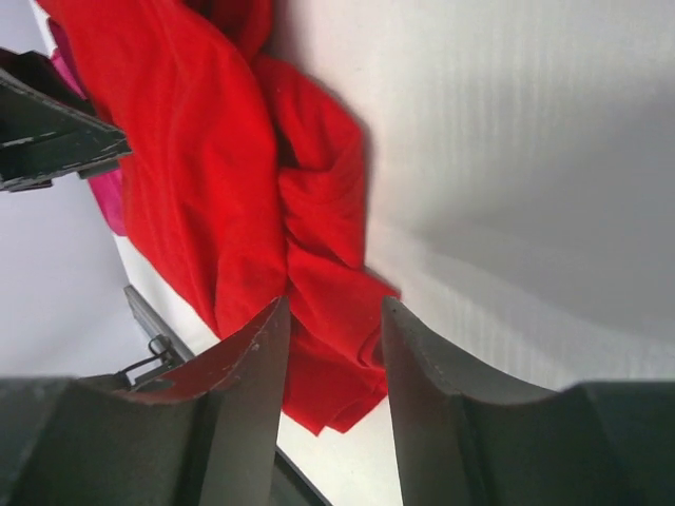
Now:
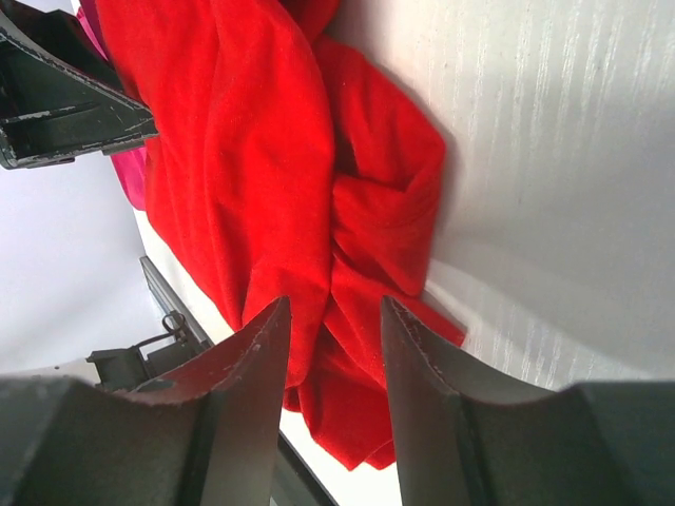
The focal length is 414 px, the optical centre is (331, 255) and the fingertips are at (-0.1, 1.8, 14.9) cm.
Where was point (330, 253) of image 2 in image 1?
[284, 239]
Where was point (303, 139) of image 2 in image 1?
[248, 140]
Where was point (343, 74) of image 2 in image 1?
[277, 83]
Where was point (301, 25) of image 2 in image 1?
[237, 45]
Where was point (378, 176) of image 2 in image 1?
[313, 165]
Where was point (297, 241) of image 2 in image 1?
[253, 230]
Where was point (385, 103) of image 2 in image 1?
[312, 104]
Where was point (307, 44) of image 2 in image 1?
[243, 60]
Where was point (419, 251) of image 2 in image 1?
[354, 227]
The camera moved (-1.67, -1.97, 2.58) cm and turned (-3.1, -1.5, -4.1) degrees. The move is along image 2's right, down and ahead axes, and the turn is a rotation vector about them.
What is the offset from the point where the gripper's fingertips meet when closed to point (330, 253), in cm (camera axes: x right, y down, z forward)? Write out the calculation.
In image 1: (284, 239)
Lens distortion: small
With the camera's turn undone = (284, 239) rotated by (3.1, 1.5, 4.1) degrees = (297, 214)
Disparity in y = 214 - 253 = -39 px
Pixels from centre = 214 - 255 = -41 px
Depth = (focal length · move down - pixels from centre · move ahead) / disparity = (414 · (-1.97) - (-41) · 2.58) / (-39) = (-815.58 - (-105.78)) / (-39) = -709.8 / (-39) = 18.2 cm
Right of the camera = (x - centre x) · depth / focal length = (330 - 331) · 18.2 / 414 = 0.0 cm
Down from the camera = (y - centre y) · depth / focal length = (253 - 255) · 18.2 / 414 = -0.1 cm
From the fingertips = (right, down, depth) - fingertips = (0.0, -0.1, 18.2) - (-0.1, 1.8, 14.9) = (0.1, -1.9, 3.3) cm
Is that point where the fingertips would close? no
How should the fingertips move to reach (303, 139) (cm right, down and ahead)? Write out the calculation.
In image 1: (248, 140)
Lens distortion: small
With the camera's turn undone = (248, 140) rotated by (3.1, 1.5, 4.1) degrees = (267, 111)
Disparity in x = 267 - 303 = -36 px
Pixels from centre = 267 - 331 = -64 px
Depth = (focal length · move right - pixels from centre · move ahead) / disparity = (414 · (-1.67) - (-64) · 2.58) / (-36) = (-691.38 - (-165.12)) / (-36) = -526.26 / (-36) = 14.6 cm
Right of the camera = (x - centre x) · depth / focal length = (303 - 331) · 14.6 / 414 = -1.0 cm
Down from the camera = (y - centre y) · depth / focal length = (139 - 255) · 14.6 / 414 = -4.1 cm
From the fingertips = (right, down, depth) - fingertips = (-1.0, -4.1, 14.6) - (-0.1, 1.8, 14.9) = (-0.9, -5.9, -0.3) cm
Is that point where the fingertips would close? no
